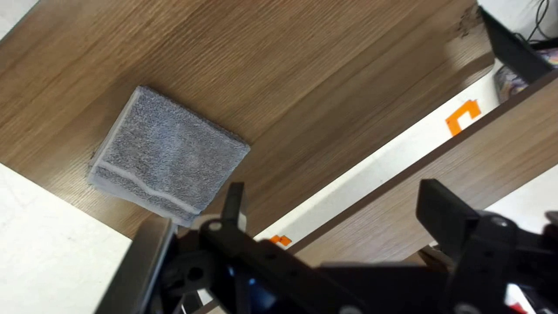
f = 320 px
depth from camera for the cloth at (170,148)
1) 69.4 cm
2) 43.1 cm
2
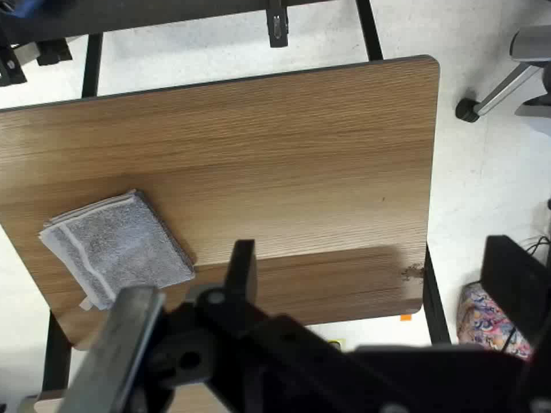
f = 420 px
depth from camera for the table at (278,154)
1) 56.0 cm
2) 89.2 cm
1
